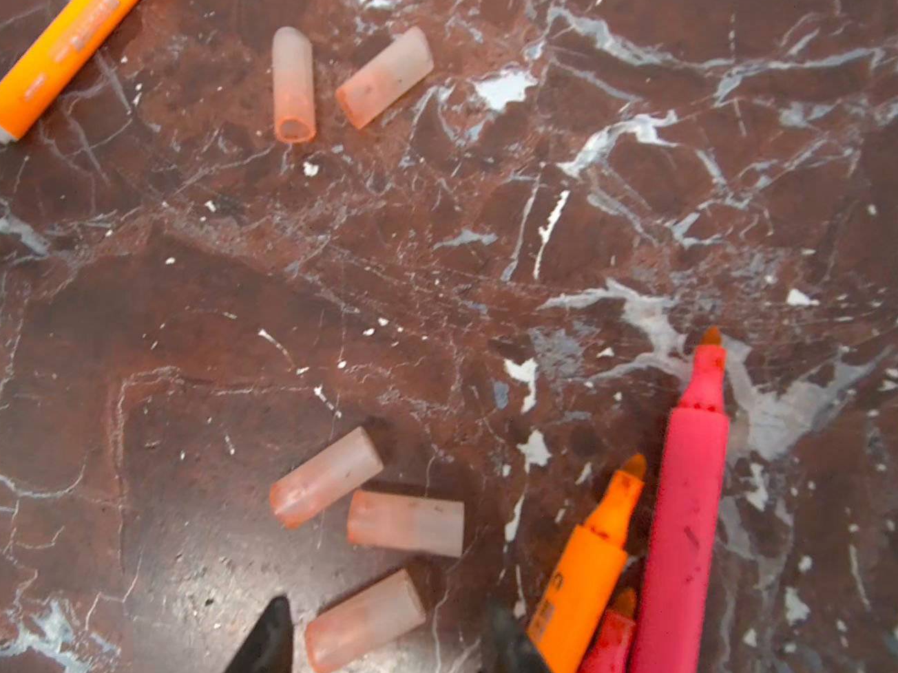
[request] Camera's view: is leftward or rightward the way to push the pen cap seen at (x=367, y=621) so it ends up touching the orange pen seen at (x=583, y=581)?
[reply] rightward
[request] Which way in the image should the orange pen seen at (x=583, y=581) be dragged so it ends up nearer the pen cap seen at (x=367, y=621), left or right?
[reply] left
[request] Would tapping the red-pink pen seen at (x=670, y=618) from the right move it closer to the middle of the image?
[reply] yes
